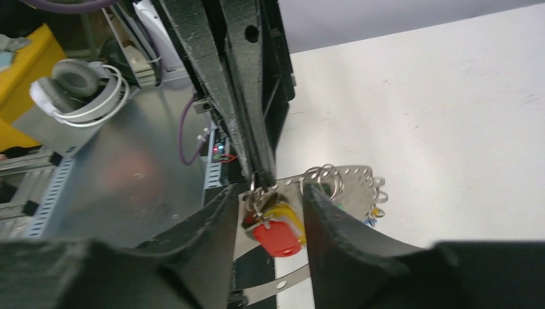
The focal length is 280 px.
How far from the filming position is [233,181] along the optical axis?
51.2cm

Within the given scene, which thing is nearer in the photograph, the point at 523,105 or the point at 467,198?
the point at 467,198

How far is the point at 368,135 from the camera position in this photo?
509mm

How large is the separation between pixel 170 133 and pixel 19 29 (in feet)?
8.316

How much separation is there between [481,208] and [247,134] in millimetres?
412

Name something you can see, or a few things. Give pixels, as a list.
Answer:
- small silver wire split ring (253,187)

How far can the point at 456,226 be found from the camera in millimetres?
391

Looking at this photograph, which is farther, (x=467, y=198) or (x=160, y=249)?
(x=467, y=198)

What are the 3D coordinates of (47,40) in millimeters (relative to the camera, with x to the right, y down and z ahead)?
(-1716, -885, 2088)

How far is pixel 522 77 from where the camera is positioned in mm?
517

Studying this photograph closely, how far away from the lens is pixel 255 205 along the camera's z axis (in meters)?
0.152

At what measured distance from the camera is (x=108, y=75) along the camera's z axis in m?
0.695

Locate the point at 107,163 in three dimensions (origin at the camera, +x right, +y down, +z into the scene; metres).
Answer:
(-0.365, 0.014, 0.608)

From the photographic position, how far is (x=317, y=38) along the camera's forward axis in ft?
2.423

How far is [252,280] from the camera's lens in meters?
0.405

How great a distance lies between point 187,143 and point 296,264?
1.119 ft

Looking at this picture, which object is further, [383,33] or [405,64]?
[383,33]

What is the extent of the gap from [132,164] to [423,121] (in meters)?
0.588
